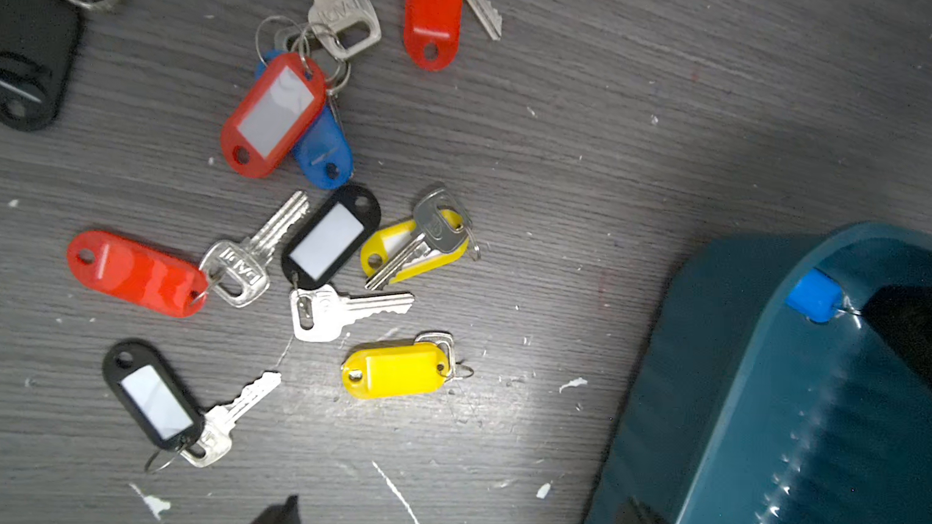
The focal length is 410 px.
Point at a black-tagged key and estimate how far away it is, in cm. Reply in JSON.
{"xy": [34, 35], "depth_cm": 13.5}
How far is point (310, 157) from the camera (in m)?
0.160
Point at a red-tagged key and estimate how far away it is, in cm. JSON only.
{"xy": [282, 104], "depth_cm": 14.9}
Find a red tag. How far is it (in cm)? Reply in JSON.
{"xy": [433, 20], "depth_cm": 15.7}
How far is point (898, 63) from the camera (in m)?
0.212
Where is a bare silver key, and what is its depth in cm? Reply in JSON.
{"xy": [213, 442], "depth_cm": 18.2}
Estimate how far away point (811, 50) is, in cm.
20.0
